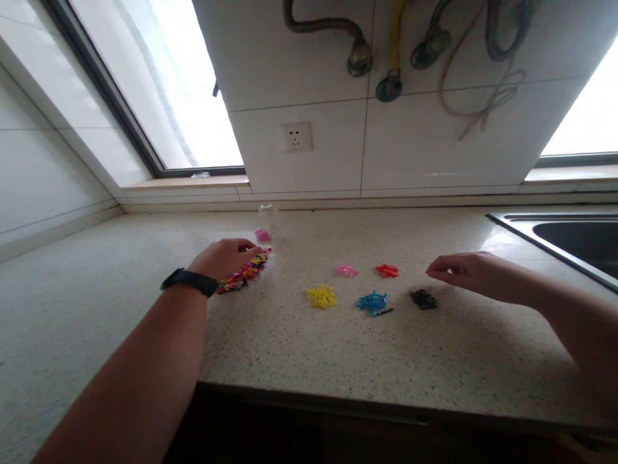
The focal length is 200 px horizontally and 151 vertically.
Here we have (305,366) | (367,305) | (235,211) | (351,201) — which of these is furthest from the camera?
(235,211)

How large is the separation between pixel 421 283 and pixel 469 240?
0.223 meters

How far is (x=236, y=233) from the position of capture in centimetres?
55.9

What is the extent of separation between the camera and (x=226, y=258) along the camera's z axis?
1.071 feet

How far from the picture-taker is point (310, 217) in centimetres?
62.9

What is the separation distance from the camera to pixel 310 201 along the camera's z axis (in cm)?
67.6

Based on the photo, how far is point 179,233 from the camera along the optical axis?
60.1 centimetres

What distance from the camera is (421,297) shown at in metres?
0.317

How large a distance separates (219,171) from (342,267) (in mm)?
725

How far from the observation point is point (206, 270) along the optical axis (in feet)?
0.981

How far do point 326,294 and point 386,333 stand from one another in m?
0.107

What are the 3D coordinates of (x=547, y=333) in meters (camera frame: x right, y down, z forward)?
(0.299, 0.169, 0.256)

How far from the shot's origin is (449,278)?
0.298 m

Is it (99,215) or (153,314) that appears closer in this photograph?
(153,314)

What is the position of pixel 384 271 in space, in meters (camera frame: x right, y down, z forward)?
(0.138, 0.094, 0.370)

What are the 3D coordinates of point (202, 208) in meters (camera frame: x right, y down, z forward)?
(-0.410, -0.120, 0.767)

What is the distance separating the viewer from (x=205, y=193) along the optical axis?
709 mm

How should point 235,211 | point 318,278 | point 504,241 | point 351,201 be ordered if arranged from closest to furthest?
point 318,278, point 504,241, point 351,201, point 235,211

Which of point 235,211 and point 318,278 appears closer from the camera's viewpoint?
point 318,278

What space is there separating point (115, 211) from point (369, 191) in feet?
3.188

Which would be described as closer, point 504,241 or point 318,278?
point 318,278

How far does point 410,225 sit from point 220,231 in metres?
0.529

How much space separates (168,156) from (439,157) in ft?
3.587
